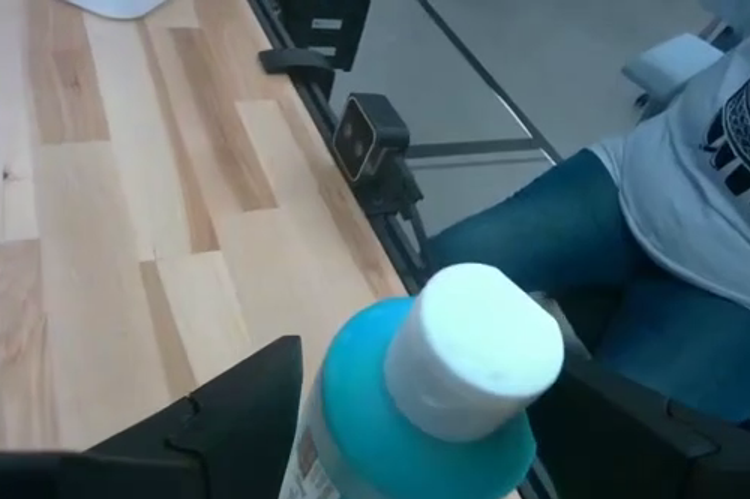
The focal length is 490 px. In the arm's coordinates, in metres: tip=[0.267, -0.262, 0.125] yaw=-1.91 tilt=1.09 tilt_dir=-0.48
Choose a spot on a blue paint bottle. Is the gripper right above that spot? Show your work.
Blue paint bottle: at (404, 441)
Going straight down, the gripper lands at: (421, 359)
Offset right in the image ≈ -0.005 m
Offset up in the image ≈ -0.021 m
Image right, in the arm's axes = (cos(yaw), sin(yaw)) = (cos(-1.91), sin(-1.91)) = (-0.333, -0.943)
Image up, in the arm's axes = (-sin(yaw), cos(yaw)) = (0.943, -0.333)
Move = offset right × image right + offset up × image up = -0.005 × (-0.333, -0.943) + (-0.021) × (0.943, -0.333) = (-0.018, 0.012) m
Target = tip + move = (0.267, -0.262) + (-0.018, 0.012) = (0.249, -0.250) m
Length of the move = √((-0.018)² + 0.012²) = 0.022 m
Lined up (within 0.02 m)? 0.022 ≥ 0.02, so no
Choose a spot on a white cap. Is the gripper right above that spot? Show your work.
White cap: at (477, 333)
Going straight down, the gripper lands at: (421, 359)
Offset right in the image ≈ 0.000 m
Offset up in the image ≈ -0.010 m, after correcting for the viewing angle (in raw pixels, the point is above the landing spot)
Image right, in the arm's axes = (cos(yaw), sin(yaw)) = (cos(-1.91), sin(-1.91)) = (-0.333, -0.943)
Image up, in the arm's axes = (-sin(yaw), cos(yaw)) = (0.943, -0.333)
Move = offset right × image right + offset up × image up = 0.000 × (-0.333, -0.943) + (-0.010) × (0.943, -0.333) = (-0.009, 0.003) m
Target = tip + move = (0.267, -0.262) + (-0.009, 0.003) = (0.258, -0.259) m
Length of the move = √((-0.009)² + 0.003²) = 0.009 m
Lined up (within 0.02 m)? 0.009 < 0.02, so yes
